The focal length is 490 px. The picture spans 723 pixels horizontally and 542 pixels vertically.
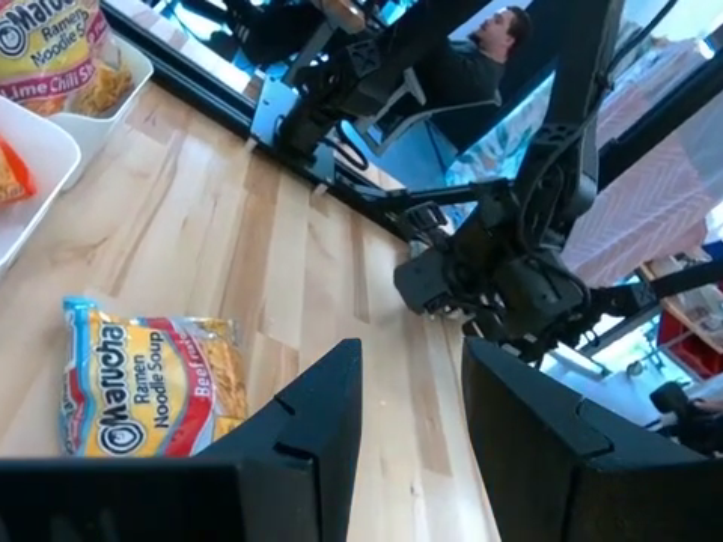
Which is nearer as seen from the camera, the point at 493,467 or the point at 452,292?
the point at 493,467

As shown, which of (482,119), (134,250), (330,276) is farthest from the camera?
(482,119)

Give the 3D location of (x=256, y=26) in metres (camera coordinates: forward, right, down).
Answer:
(1.781, -0.381, -0.891)

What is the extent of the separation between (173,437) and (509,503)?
236 mm

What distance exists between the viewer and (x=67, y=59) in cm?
33.6

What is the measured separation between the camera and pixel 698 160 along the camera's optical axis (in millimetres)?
1962

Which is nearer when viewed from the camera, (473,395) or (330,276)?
(473,395)

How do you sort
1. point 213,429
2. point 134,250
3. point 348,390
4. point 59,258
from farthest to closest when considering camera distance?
point 134,250
point 59,258
point 213,429
point 348,390

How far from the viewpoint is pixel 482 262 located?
1.548 ft

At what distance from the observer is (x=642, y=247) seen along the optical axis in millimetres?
2031

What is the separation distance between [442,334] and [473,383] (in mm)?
552

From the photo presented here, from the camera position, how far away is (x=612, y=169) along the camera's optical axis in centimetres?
65.6

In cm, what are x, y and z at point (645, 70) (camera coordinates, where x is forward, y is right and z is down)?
(245.0, 144.2, -102.1)

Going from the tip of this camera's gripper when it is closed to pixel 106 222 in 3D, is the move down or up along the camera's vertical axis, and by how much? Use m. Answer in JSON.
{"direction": "up", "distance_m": 0.059}

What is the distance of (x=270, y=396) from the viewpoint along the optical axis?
38.6cm

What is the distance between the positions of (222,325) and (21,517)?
0.334 m

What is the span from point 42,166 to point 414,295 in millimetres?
335

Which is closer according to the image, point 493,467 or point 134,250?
point 493,467

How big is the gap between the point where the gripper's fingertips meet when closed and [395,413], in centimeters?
38.0

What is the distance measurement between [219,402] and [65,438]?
82 mm

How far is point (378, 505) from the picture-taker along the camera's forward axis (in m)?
0.384

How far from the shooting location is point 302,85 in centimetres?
60.0

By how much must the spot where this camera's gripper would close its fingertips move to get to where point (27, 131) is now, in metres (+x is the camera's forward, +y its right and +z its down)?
(0.189, -0.215, -0.105)

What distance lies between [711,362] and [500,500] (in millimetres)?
3172

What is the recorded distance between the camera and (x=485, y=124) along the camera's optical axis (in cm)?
322.1

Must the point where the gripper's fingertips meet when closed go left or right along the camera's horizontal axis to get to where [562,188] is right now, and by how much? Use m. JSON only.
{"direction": "right", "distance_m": 0.165}

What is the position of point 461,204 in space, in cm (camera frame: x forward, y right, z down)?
(68.2, 14.0, -9.3)
